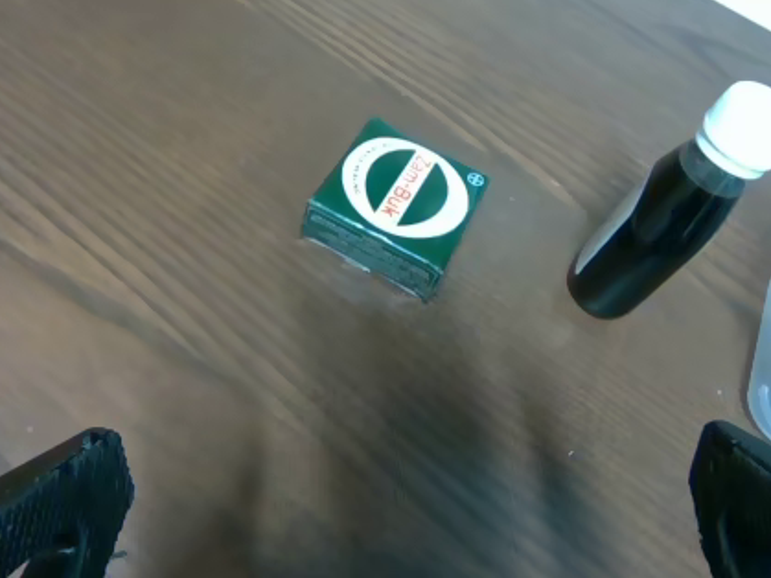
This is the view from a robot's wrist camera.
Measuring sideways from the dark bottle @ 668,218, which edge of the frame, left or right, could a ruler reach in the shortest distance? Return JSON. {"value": "right"}
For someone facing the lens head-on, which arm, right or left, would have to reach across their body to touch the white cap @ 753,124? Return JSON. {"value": "right"}
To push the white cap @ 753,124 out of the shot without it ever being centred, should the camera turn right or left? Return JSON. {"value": "left"}
